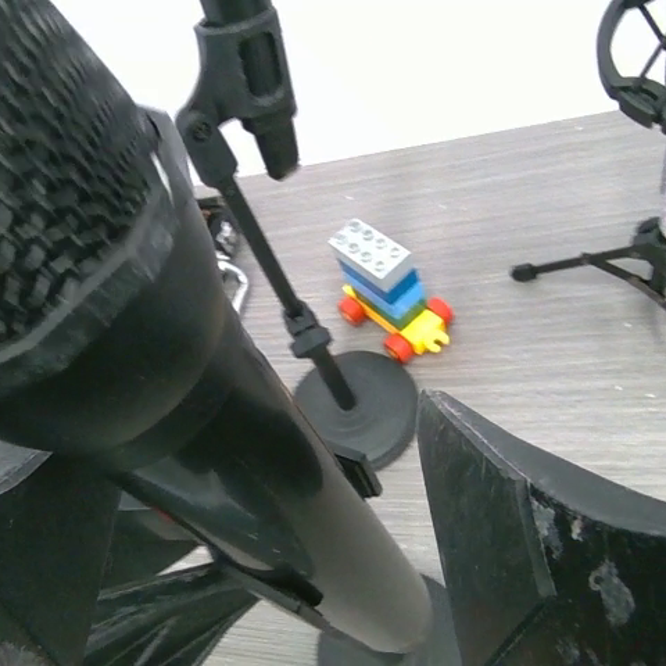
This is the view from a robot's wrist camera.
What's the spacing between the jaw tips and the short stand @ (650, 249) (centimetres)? Roughly 38.8 cm.
